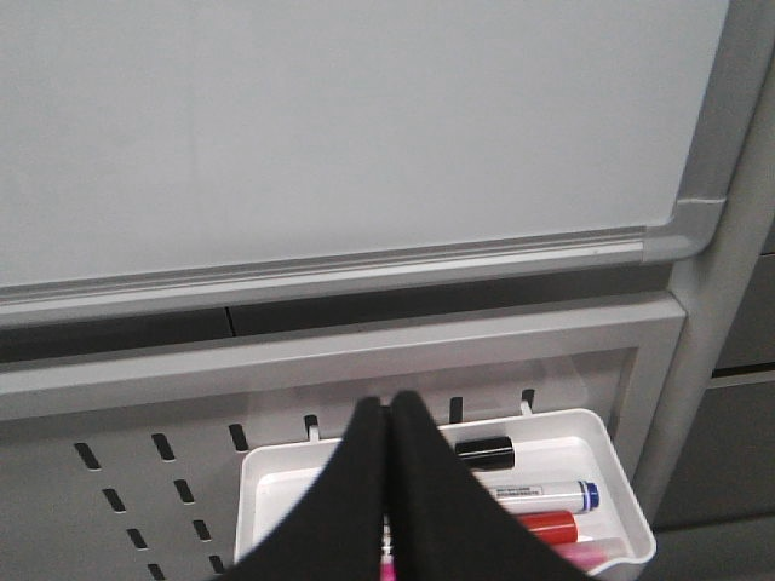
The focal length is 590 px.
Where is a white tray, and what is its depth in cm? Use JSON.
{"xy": [608, 450], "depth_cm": 31.7}
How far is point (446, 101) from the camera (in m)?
0.217
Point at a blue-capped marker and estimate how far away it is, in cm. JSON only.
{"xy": [544, 494], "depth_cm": 30.8}
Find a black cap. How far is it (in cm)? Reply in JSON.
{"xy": [487, 454], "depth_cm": 33.2}
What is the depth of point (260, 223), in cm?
23.9
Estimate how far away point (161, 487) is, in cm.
35.2
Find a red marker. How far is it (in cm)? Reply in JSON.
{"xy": [544, 524], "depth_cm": 29.6}
